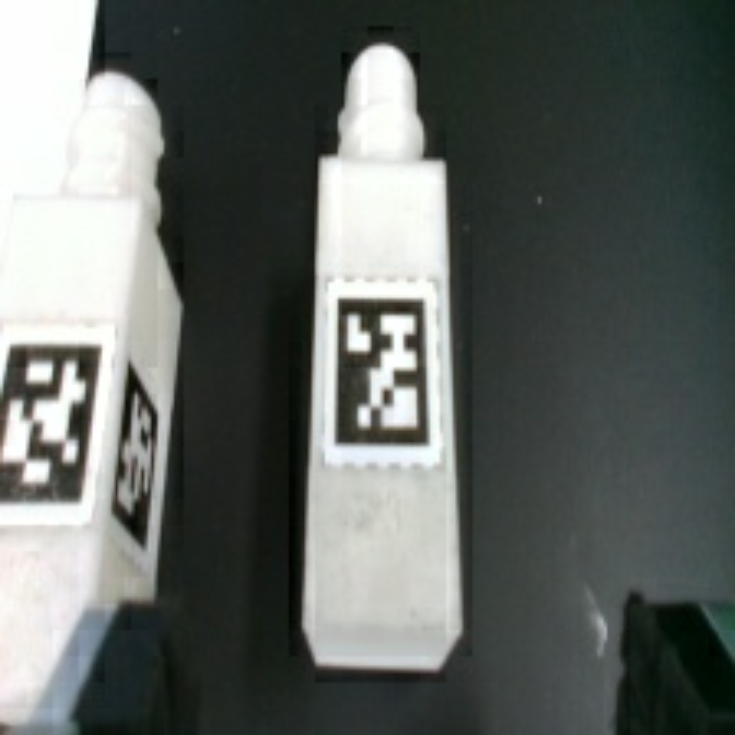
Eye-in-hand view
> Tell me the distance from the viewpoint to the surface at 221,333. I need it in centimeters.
It's roughly 15cm from the lens.
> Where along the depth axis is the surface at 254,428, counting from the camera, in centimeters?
I'd estimate 14cm.
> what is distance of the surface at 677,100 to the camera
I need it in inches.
The surface at 677,100 sits about 7in away.
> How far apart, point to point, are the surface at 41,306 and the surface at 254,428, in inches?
Estimated: 2in.
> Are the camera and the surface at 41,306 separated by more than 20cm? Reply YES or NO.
NO
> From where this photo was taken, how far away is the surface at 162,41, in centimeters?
Estimated at 17cm.
